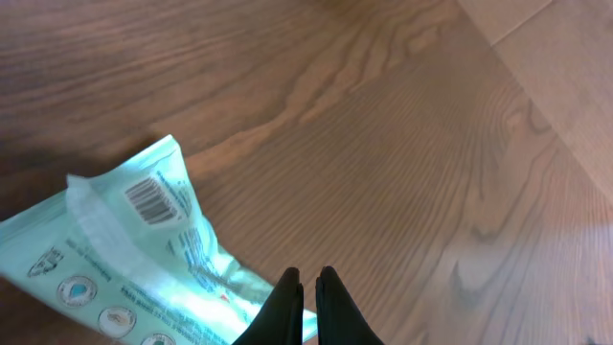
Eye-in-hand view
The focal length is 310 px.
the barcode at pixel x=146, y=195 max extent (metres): 0.02
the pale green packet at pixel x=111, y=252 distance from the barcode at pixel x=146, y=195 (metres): 0.03
